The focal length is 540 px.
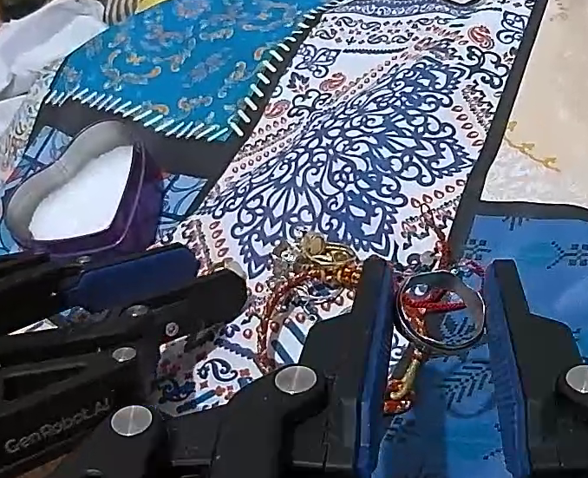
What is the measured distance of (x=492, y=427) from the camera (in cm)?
13.5

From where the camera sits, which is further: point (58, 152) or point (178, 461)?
point (58, 152)

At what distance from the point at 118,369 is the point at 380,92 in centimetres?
17.9

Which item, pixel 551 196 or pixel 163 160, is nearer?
pixel 551 196

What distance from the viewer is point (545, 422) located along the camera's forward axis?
7.4 centimetres

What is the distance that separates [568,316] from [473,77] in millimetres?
135

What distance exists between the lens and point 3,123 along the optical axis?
0.73 m

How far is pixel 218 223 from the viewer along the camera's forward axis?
23.9 cm

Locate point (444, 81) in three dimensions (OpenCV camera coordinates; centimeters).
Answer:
(7.1, -7.4, 24.0)

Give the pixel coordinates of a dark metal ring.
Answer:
(441,307)

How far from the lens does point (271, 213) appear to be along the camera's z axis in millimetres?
231

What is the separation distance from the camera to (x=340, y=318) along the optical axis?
10.2 cm

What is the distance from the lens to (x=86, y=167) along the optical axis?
332 mm

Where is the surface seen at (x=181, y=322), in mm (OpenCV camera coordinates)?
(-39, 29, 180)

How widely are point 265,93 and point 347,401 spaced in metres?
0.28

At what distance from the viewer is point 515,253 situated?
0.18 meters

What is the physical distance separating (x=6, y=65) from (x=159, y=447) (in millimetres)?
963

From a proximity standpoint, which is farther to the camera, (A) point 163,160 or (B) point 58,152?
(B) point 58,152
